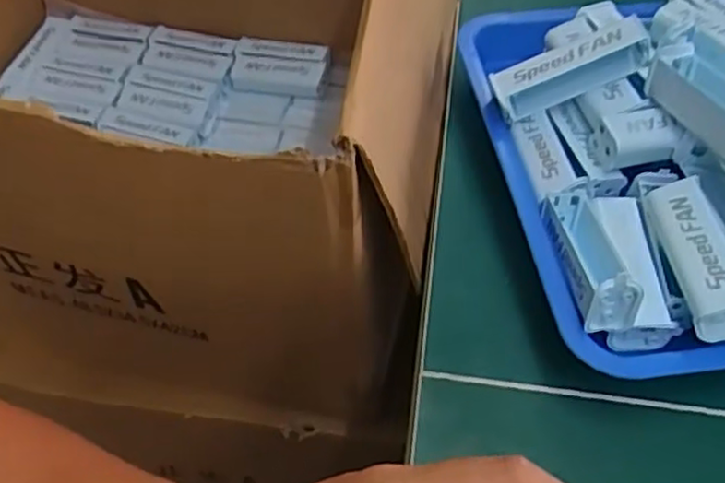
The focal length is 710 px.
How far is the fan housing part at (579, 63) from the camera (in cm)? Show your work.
Opposite edges: (497, 102), (649, 37)
Real size: about 11.1 cm
Size in pixels = sqrt((649 - 497)^2 + (102 - 37)^2) = 165 px
Distance from the camera = focal length * real size / size in pixels = 710 * 11.1 / 165 = 47.8 cm
